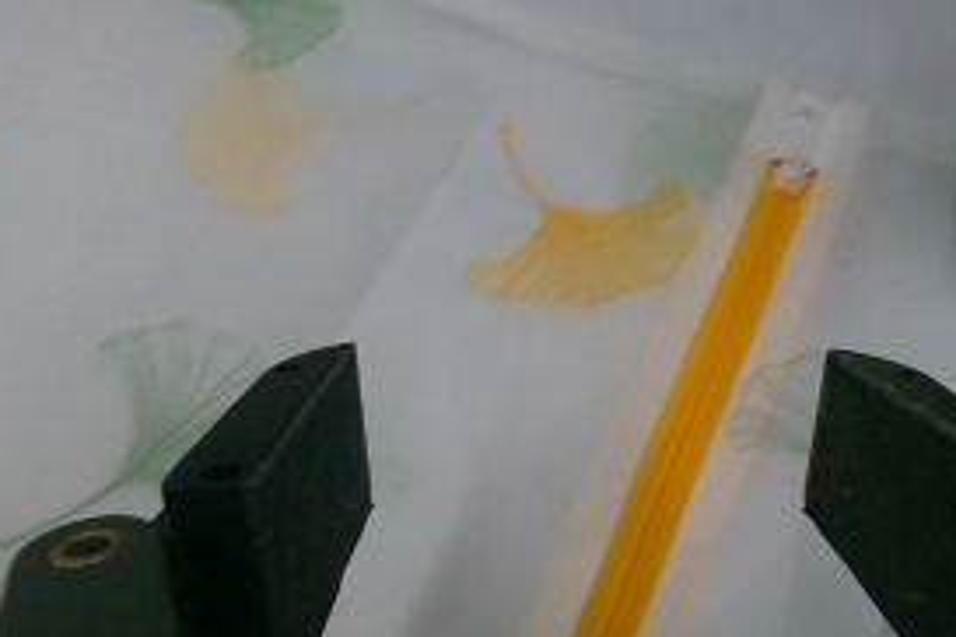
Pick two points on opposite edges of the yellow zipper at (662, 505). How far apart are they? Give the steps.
True size ≈ 1.1 cm
Edges: (631, 493), (683, 513)
Size in pixels = √((683 - 631)² + (513 - 493)²) = 56 px
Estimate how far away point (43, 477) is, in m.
0.140
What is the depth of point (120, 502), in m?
0.139
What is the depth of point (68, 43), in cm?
19.8
